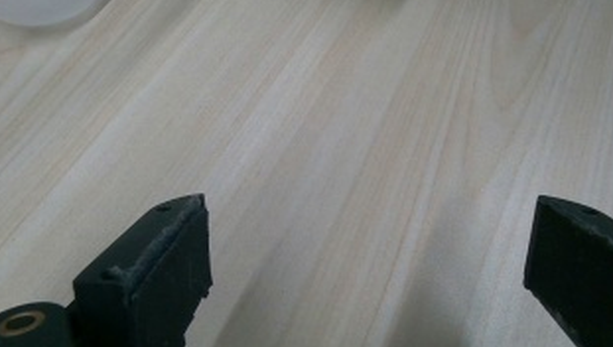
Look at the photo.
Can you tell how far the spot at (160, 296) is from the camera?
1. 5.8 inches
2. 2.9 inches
2.

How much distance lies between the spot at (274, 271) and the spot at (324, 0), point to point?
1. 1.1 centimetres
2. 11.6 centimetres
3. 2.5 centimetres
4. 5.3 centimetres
2.

